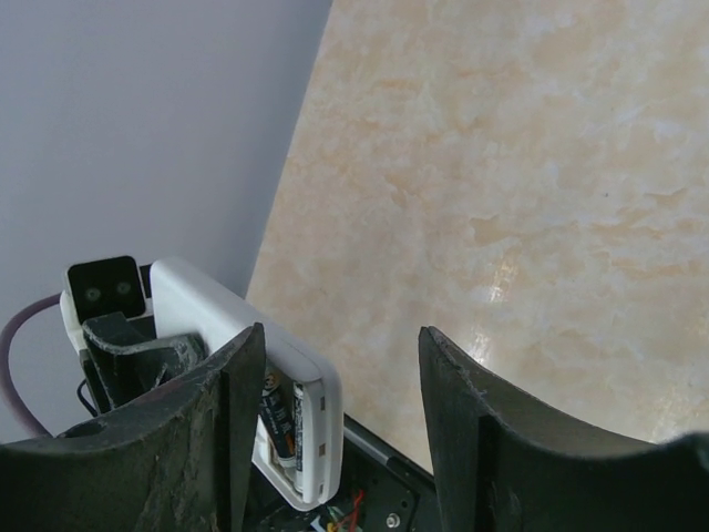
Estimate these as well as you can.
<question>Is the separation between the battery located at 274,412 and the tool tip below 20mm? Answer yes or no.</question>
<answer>no</answer>
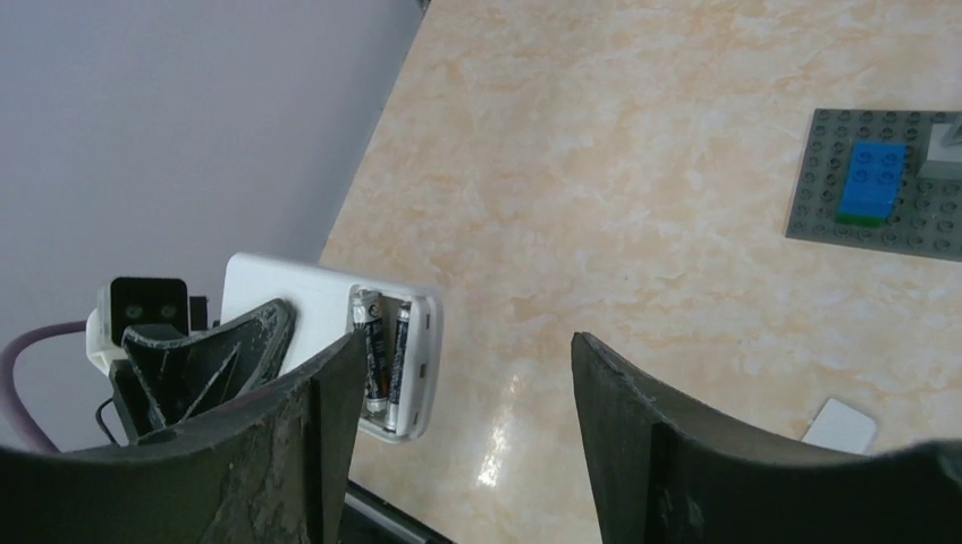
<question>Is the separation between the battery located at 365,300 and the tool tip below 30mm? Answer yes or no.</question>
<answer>no</answer>
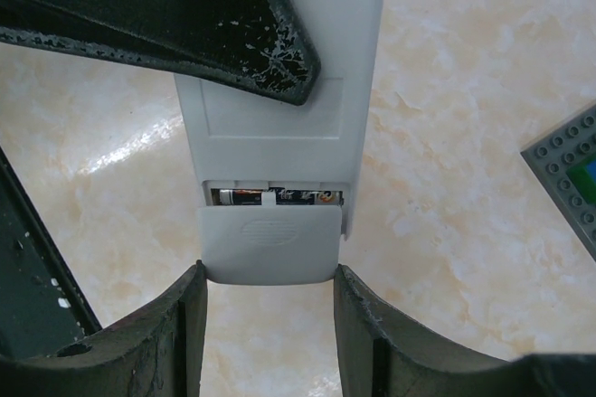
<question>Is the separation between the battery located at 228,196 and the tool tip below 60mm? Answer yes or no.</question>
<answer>yes</answer>
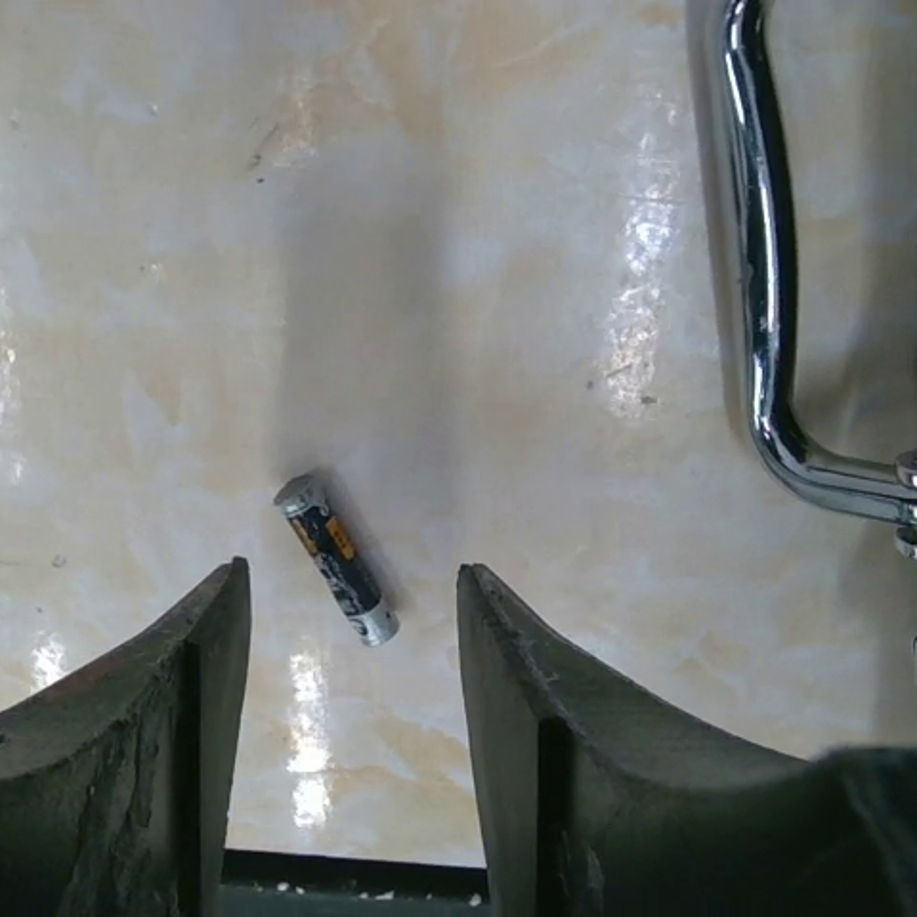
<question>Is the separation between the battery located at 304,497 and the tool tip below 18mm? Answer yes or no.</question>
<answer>no</answer>
